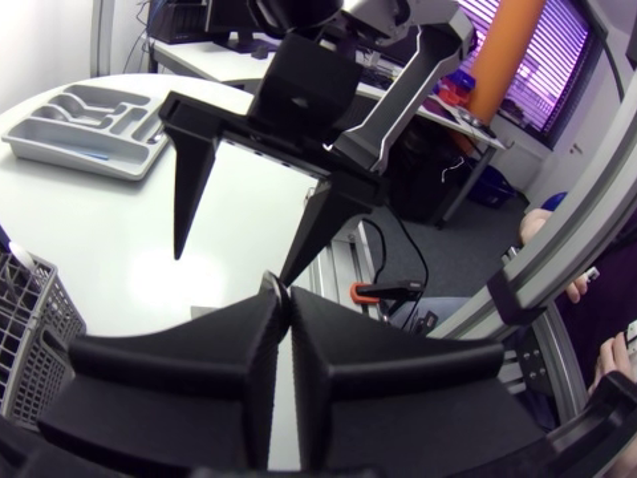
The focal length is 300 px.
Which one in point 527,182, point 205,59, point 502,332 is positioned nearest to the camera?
point 502,332

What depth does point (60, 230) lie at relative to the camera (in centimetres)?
32.7

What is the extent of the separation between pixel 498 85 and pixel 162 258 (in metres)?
2.336

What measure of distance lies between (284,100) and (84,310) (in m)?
0.342

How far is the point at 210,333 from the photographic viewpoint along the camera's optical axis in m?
0.056

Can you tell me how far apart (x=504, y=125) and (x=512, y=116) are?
146 millimetres

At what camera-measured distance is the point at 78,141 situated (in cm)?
42.9

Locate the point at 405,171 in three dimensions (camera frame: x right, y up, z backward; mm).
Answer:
(570, 424, -1863)

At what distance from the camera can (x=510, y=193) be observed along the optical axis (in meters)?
2.464

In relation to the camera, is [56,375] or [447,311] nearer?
[56,375]

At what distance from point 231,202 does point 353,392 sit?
48.5cm

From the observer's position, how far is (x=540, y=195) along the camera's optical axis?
9.388ft

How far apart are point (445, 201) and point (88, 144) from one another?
1.909 m

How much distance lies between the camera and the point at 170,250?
0.388 metres

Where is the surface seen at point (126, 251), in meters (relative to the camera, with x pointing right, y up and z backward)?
(-0.265, -0.022, -0.357)

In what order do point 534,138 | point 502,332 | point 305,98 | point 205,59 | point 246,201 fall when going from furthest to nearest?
point 534,138 > point 205,59 > point 246,201 > point 502,332 > point 305,98

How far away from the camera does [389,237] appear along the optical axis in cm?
174.3

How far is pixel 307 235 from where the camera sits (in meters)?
0.196

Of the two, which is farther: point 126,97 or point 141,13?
point 141,13

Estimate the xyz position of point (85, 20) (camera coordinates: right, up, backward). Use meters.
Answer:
(-0.883, 0.841, -0.660)

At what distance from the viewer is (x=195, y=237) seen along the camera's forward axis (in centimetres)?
41.9

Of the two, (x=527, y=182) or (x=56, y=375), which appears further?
(x=527, y=182)

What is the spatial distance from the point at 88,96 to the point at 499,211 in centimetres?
315.8
